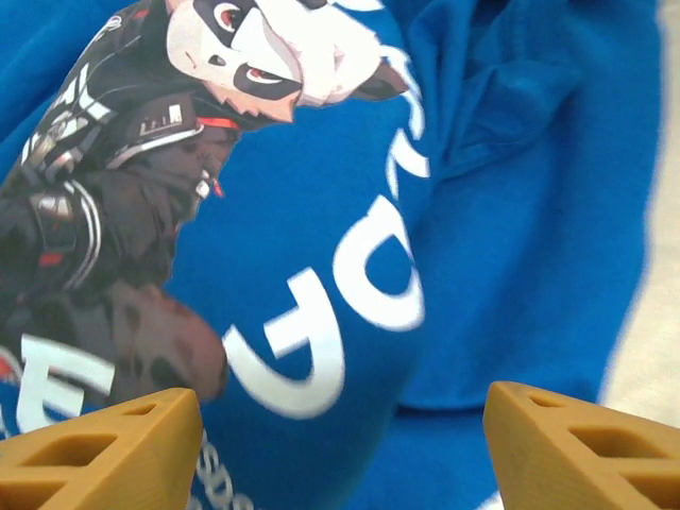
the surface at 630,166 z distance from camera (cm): 16.0
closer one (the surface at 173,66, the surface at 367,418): surface at 367,418
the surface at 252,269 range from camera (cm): 10.0
